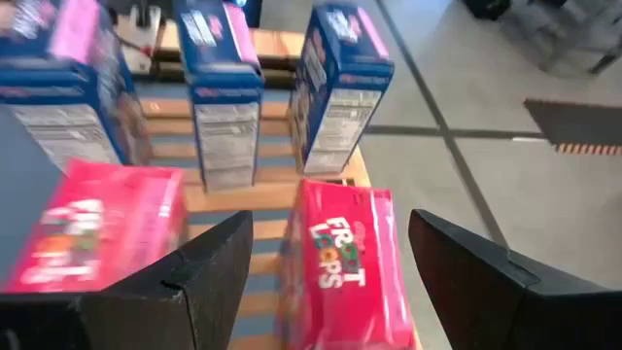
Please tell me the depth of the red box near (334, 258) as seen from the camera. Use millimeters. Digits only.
123

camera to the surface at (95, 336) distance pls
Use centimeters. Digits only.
3.8

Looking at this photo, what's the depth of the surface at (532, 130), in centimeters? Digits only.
208.2

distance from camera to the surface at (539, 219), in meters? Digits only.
1.655

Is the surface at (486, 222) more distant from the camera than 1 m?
Yes

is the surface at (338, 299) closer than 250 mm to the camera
Yes

